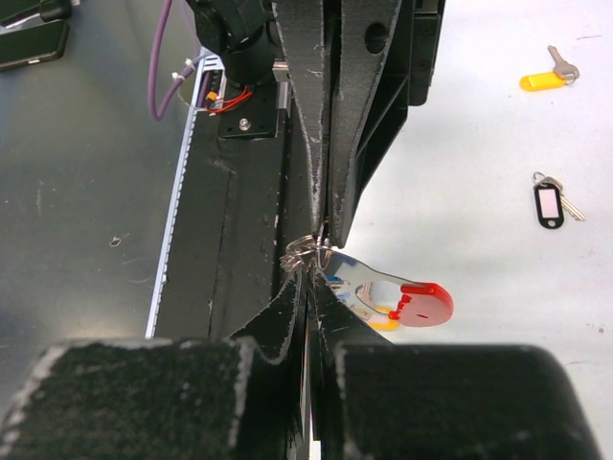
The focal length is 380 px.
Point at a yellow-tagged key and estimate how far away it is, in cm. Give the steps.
Location: (537, 81)
Endpoints: (520, 84), (562, 78)
Size in pixels = √((562 - 520)² + (84 - 78)²) = 42 px
True size ≈ 4.5 cm
Distance from the camera = focal length · true size / size in pixels = 380 · 4.5 / 42 = 40.7 cm
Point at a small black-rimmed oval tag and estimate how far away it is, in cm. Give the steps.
Location: (550, 211)
Endpoints: (546, 183), (552, 228)
Size in pixels = √((552 - 546)² + (228 - 183)²) = 45 px
True size ≈ 4.6 cm
Distance from the camera = focal length · true size / size in pixels = 380 · 4.6 / 45 = 38.8 cm
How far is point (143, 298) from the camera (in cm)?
38.6
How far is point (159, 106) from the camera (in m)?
0.49
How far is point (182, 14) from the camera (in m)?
0.56
